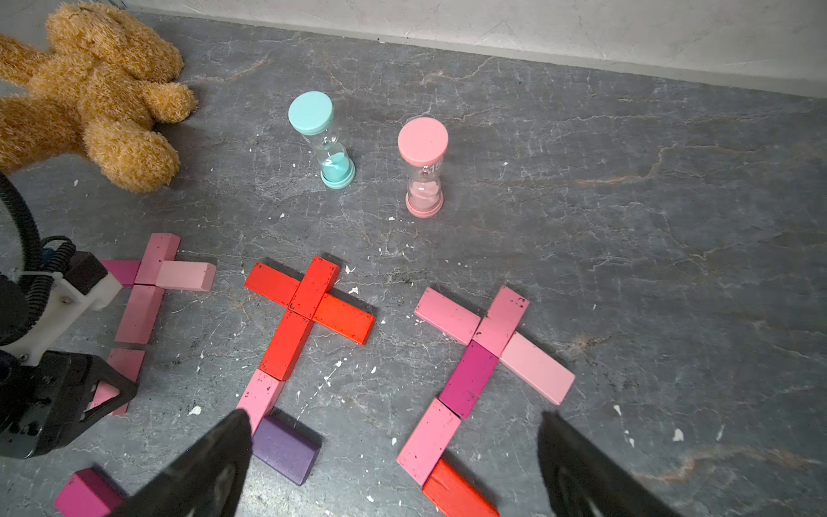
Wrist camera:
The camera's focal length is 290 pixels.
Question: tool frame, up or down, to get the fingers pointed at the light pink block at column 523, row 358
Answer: down

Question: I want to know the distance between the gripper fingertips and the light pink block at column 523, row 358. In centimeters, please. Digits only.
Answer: 20.7

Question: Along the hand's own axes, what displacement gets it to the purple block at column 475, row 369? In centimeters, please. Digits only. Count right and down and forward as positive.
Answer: [+6.9, +11.6, +13.5]

